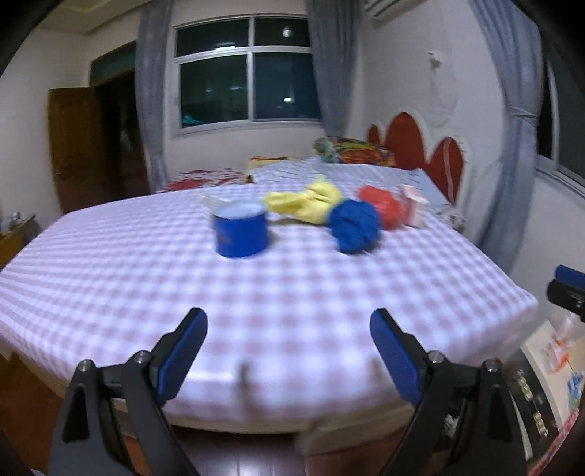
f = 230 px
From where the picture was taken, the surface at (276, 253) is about 27.0 cm away.
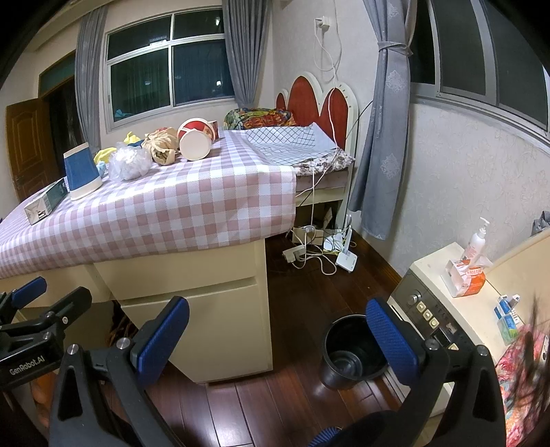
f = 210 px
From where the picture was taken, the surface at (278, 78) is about 183.4 cm away.
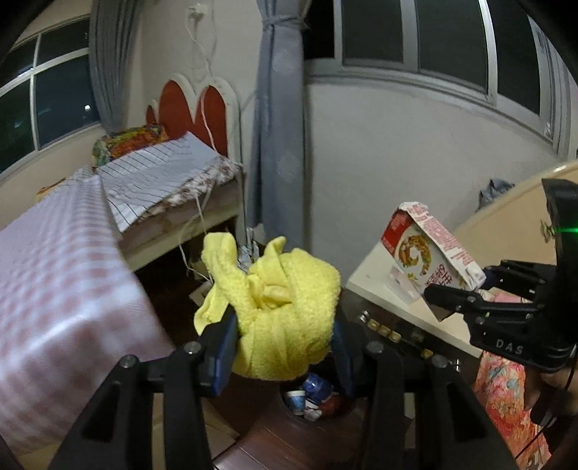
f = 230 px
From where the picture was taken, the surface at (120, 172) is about 113.8 cm away.
